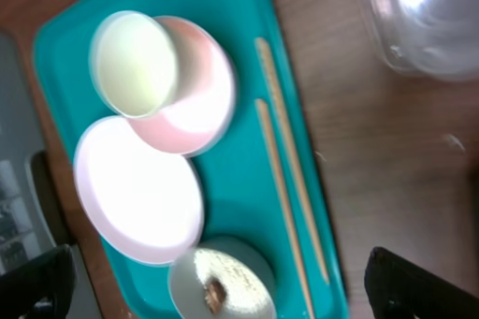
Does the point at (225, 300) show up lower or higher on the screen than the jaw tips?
lower
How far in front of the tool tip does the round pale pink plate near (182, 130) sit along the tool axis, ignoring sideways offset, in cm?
21.3
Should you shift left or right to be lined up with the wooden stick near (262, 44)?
right
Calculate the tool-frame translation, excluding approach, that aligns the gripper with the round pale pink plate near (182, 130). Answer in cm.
3.7 left / 3.6 down
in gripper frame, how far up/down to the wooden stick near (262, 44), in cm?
4.6 up
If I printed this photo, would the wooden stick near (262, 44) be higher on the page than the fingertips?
yes
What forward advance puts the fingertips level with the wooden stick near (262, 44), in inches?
8.1
